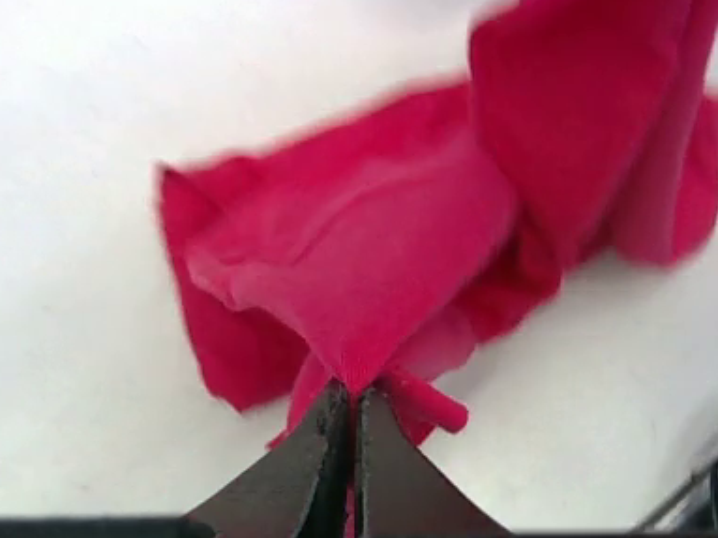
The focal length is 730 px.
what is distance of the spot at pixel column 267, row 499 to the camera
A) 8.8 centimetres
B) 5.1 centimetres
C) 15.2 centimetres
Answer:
A
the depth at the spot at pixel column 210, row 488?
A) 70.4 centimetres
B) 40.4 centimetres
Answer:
B
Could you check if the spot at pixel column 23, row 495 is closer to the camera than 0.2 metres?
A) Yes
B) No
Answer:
B
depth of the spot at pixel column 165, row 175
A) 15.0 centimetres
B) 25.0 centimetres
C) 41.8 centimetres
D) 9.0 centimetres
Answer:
C
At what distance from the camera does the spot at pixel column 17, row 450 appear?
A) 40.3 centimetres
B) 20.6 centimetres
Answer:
A
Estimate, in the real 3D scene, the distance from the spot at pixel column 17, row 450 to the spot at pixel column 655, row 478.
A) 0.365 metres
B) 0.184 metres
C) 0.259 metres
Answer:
A
